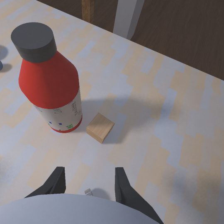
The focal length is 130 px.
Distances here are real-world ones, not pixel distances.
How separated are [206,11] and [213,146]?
2653 millimetres

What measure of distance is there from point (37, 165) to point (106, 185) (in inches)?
4.34

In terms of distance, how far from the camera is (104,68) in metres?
0.301

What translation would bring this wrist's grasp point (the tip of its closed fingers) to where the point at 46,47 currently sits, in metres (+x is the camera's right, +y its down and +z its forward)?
(-0.033, -0.095, 0.002)

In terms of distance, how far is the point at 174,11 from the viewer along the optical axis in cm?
195.8

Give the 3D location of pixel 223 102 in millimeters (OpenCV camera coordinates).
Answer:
(242, -21, 313)

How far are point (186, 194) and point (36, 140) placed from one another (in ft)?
0.834

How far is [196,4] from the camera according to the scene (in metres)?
2.126

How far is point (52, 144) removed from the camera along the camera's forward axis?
216 mm

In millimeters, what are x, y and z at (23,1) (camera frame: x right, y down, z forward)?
(-248, -310, 359)

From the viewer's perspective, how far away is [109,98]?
271mm

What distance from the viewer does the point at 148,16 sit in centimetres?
181.9

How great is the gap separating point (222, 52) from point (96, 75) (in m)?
2.064

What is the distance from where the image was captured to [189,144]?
0.257 meters

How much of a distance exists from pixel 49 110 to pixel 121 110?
0.482ft

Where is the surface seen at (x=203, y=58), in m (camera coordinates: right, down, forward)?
(1.031, -0.613, 1.616)

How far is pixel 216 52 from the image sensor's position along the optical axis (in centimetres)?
170.2

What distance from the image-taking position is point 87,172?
20.7 cm

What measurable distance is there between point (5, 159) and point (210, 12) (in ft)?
9.590
